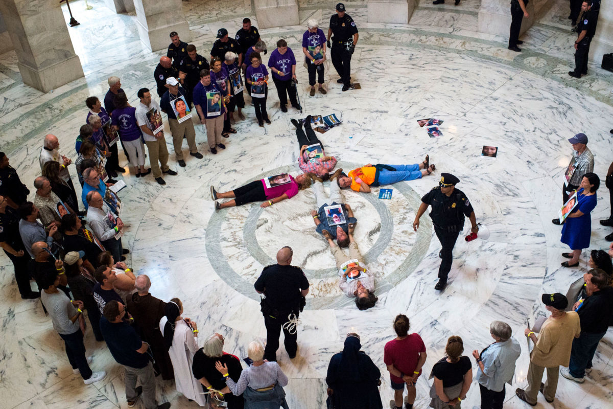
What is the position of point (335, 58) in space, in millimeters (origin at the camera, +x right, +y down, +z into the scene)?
(586, -2972, 11039)

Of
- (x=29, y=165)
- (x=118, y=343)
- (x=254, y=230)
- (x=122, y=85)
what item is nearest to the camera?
(x=118, y=343)

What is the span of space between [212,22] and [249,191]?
7.98m

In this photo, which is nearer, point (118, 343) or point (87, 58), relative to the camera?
point (118, 343)

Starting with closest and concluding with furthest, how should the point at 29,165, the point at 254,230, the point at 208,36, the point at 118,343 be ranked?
the point at 118,343 < the point at 254,230 < the point at 29,165 < the point at 208,36

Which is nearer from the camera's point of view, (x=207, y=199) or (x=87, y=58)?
(x=207, y=199)

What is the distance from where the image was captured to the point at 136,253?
7.67 metres

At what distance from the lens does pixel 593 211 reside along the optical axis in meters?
7.65

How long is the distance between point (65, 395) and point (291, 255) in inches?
114

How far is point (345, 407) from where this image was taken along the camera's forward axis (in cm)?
466

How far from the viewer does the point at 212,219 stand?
8219 mm

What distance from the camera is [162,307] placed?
538cm

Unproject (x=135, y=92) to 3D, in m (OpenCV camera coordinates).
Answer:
(-3.58, -2.33, 11.35)

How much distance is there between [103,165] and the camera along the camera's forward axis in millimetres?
7711

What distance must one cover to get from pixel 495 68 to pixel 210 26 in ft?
24.1

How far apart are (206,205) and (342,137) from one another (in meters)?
2.82

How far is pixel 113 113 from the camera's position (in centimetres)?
828

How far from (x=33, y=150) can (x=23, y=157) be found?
245mm

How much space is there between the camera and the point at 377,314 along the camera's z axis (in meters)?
6.55

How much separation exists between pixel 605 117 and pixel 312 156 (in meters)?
5.30

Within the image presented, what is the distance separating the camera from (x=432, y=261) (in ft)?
23.7

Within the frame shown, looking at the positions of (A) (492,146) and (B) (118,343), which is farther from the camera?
(A) (492,146)

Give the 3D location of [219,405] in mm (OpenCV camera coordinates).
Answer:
(-856, 1981, 5371)
